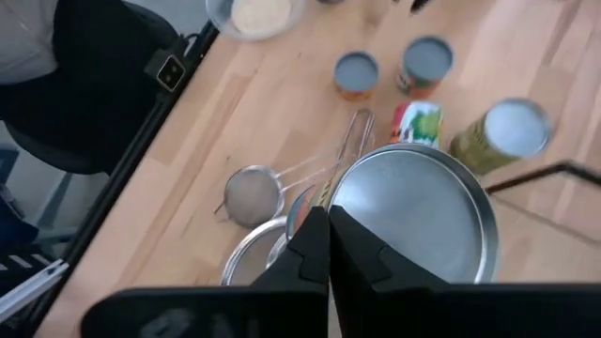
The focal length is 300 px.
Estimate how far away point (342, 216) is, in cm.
9.1
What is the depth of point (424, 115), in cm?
37.4
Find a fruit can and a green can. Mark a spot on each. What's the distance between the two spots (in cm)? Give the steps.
Fruit can: pixel (418, 114), depth: about 37.6 cm
Green can: pixel (508, 136), depth: about 32.5 cm
Gap across the image: about 8.5 cm
Depth gap = 37.6 - 32.5 = 5.1 cm
Total distance = sqrt(gap across the image^2 + depth gap^2) = sqrt(8.5^2 + 5.1^2) = 9.9 cm
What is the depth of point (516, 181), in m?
0.290
